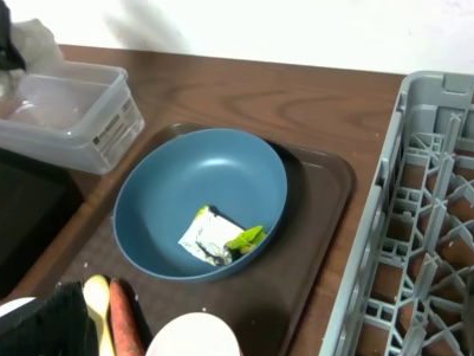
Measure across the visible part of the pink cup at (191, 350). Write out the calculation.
Real size ≈ 7.4 cm
Edges: (148, 350), (240, 350)
Size in pixels = 240 − 148 = 92 px
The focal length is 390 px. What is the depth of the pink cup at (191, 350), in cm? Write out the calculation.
Depth = focal length × real size / size in pixels = 390 × 7.4 / 92 = 31.4 cm
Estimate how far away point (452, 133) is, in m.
0.44
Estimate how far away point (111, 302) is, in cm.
40.8
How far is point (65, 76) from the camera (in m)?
0.60
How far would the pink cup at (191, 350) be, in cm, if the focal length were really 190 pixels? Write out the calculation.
Depth = focal length × real size / size in pixels = 190 × 7.4 / 92 = 15.3 cm
